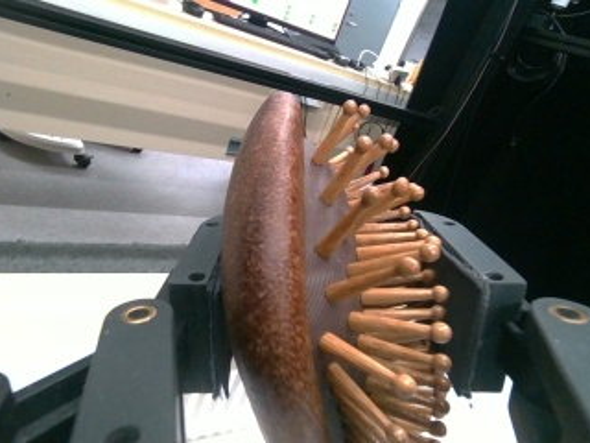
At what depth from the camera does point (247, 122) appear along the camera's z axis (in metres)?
1.379

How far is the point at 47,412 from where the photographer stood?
59 mm

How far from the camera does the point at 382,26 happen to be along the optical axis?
4772 mm

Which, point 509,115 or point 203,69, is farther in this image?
point 509,115

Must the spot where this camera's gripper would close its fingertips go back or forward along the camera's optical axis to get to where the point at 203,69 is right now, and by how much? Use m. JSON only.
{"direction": "forward", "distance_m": 0.776}

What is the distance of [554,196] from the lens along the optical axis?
1.220m

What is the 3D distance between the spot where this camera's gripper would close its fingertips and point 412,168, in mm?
1304

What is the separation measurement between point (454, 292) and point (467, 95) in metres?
1.308

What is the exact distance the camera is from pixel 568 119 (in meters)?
1.181

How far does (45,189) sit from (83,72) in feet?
1.859

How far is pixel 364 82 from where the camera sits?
1.460 meters

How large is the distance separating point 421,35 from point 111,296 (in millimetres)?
4876

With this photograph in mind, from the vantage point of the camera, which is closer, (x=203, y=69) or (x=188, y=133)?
(x=203, y=69)

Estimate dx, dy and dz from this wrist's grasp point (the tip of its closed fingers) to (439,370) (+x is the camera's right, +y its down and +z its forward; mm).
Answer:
(22, 21, -35)

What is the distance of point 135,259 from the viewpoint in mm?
1292

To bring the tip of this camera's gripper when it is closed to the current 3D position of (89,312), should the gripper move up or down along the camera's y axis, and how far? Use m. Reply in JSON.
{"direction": "down", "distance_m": 0.064}

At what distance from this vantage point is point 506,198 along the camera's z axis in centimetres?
133.9

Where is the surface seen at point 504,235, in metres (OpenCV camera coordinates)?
(0.690, 0.045, 1.334)

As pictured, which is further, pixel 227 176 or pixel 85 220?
pixel 227 176

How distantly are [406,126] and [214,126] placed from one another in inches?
24.72

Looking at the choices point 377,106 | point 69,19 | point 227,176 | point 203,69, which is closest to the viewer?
point 69,19

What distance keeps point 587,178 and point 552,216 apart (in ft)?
0.467

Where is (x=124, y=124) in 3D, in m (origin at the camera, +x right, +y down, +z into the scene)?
(-0.525, -0.298, 1.213)

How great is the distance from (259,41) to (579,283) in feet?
3.873

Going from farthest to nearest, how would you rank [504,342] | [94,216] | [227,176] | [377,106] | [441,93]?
[227,176], [94,216], [441,93], [377,106], [504,342]

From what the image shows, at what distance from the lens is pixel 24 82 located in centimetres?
103.7

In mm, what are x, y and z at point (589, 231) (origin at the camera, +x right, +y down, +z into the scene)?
(829, 28, 1142)
